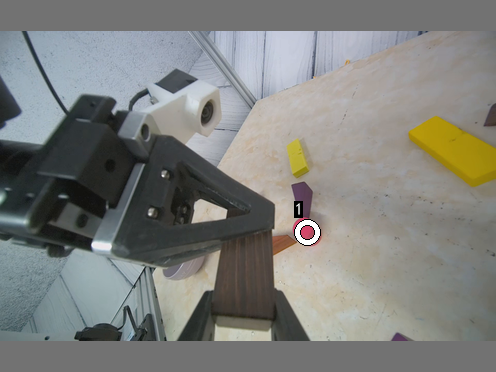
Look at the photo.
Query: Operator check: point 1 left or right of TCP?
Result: Right.
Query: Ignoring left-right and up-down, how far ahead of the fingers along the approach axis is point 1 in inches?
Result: Approximately 5.0 inches.
